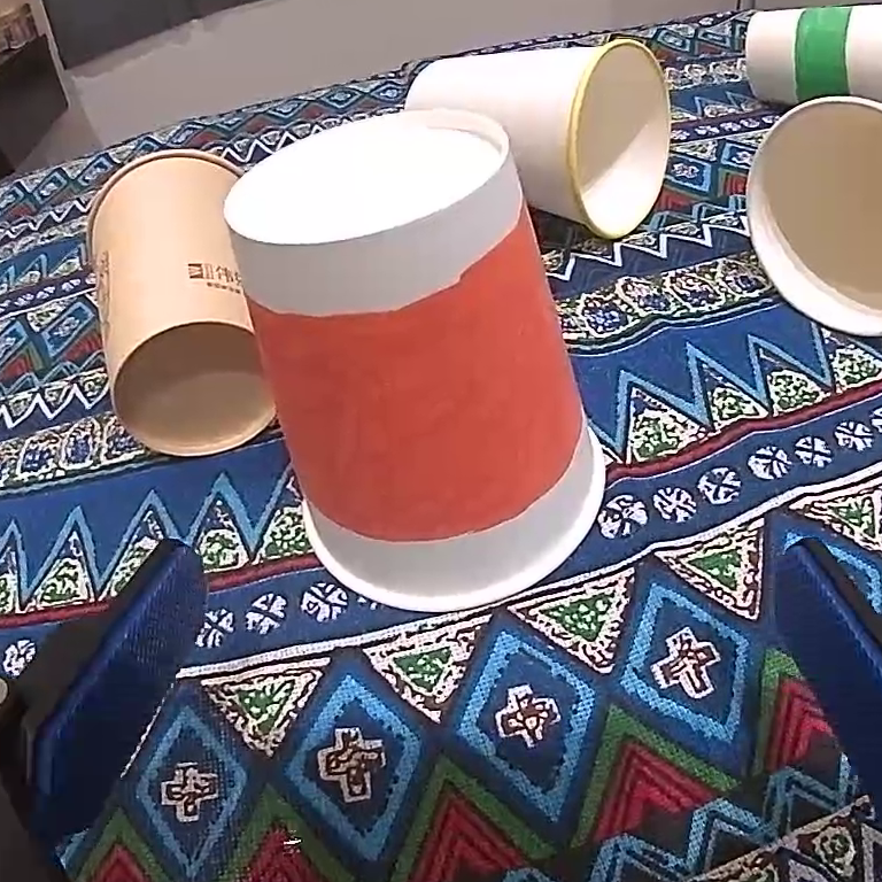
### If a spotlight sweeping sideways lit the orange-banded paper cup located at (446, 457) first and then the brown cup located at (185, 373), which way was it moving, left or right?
left

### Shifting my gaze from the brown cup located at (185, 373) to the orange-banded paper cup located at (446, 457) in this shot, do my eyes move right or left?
right

